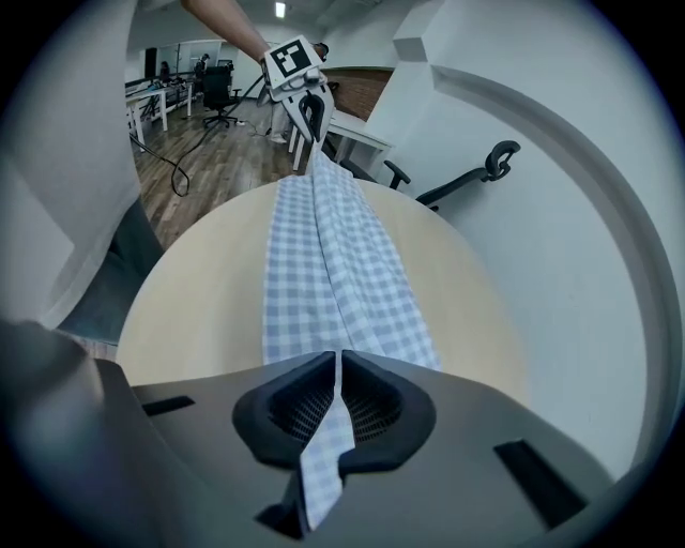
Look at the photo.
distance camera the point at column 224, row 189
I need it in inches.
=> Close to 45.3 in.
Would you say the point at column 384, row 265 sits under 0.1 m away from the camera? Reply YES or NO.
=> NO.
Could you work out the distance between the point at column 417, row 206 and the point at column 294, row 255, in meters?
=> It comes to 0.466 m.
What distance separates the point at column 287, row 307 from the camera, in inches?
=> It's 6.8 in away.
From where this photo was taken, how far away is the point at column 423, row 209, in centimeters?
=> Somewhere near 49.5 cm.
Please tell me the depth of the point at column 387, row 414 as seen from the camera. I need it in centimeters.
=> Roughly 5.6 cm.
